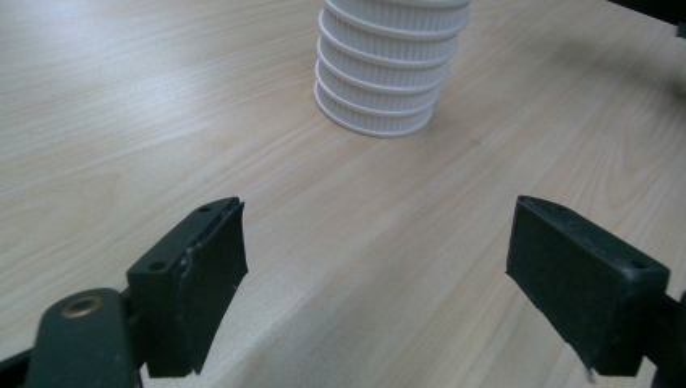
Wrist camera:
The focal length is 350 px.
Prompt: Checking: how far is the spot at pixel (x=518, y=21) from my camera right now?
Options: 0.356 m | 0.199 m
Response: 0.356 m

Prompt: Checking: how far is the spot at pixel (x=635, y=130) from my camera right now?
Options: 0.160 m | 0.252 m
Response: 0.252 m

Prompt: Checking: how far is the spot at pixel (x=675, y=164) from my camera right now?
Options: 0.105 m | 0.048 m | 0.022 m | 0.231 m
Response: 0.231 m

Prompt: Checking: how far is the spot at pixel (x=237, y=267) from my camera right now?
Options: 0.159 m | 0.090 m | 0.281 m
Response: 0.090 m

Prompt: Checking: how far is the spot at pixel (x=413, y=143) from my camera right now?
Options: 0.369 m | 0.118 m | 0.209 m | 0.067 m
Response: 0.209 m

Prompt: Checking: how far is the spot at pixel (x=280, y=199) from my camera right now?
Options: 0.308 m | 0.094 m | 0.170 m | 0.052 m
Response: 0.170 m

